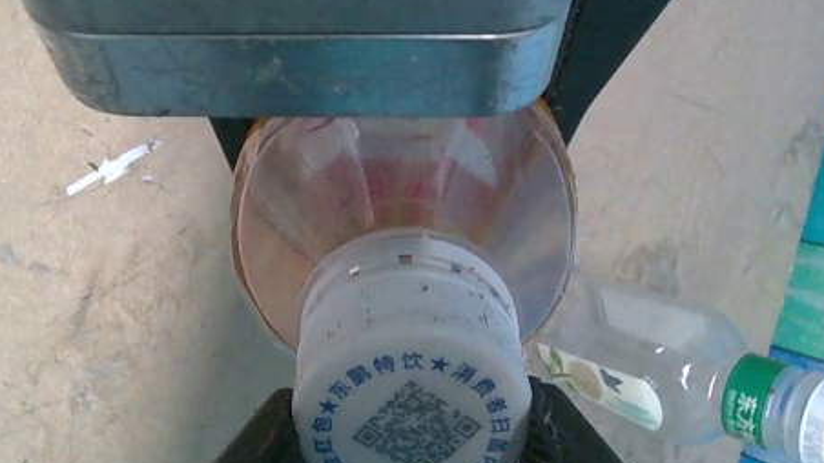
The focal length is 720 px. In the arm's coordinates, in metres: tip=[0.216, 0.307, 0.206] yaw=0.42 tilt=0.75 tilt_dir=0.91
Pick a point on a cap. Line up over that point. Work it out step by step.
Cap: pixel (411, 416)
Where the gripper would land: (416, 421)
Error right in the picture ≈ -0.006 m
Error up in the picture ≈ 0.006 m
Picture right, in the arm's axes = (cos(yaw), sin(yaw)) = (cos(0.42), sin(0.42)) = (0.913, 0.408)
Picture up, in the arm's axes = (-sin(yaw), cos(yaw)) = (-0.408, 0.913)
Move = error right * picture right + error up * picture up = -0.006 * (0.913, 0.408) + 0.006 * (-0.408, 0.913) = (-0.008, 0.003) m
New position = tip + move = (0.216, 0.307) + (-0.008, 0.003) = (0.208, 0.310) m
Distance to move = sqrt((-0.008)^2 + 0.003^2) = 0.009 m
Lined up already (within 0.02 m)? 0.009 < 0.02, so yes
